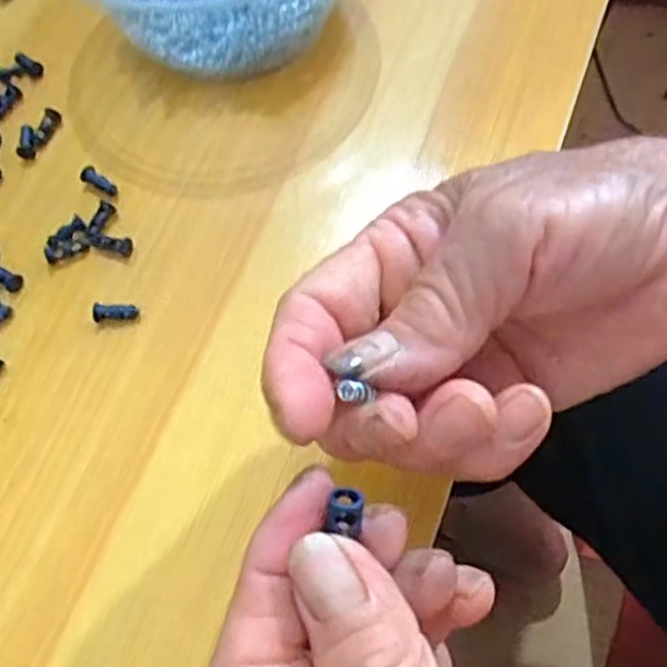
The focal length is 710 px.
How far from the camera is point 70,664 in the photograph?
0.218 m

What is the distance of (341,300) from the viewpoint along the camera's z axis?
7.12 inches

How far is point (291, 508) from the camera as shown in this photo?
0.508 ft

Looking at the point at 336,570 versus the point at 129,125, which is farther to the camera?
the point at 129,125

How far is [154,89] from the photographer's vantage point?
1.047 ft

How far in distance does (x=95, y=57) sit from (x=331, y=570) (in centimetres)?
28.3

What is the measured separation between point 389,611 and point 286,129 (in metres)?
0.218

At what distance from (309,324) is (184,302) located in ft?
0.367

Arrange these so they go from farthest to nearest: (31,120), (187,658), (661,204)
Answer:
(31,120), (187,658), (661,204)

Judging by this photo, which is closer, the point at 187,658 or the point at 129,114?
the point at 187,658

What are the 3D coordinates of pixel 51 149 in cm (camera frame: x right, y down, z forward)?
(-12.2, -8.0, 30.8)

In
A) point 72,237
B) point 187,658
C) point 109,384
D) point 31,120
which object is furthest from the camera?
point 31,120

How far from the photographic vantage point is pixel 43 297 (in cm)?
27.5

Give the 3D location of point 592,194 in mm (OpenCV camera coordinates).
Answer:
(62, -33, 170)

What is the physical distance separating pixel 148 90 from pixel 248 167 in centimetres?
6.6

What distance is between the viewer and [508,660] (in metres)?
0.662

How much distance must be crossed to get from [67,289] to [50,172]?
0.199 feet

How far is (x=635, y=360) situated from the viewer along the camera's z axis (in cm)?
19.3

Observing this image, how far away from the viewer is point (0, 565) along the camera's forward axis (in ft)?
0.768

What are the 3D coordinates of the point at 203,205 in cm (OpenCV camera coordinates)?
(-5.4, -5.3, 29.2)

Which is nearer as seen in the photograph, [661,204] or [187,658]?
[661,204]

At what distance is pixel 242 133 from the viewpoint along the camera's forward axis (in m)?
0.305

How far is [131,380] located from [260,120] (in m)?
0.127
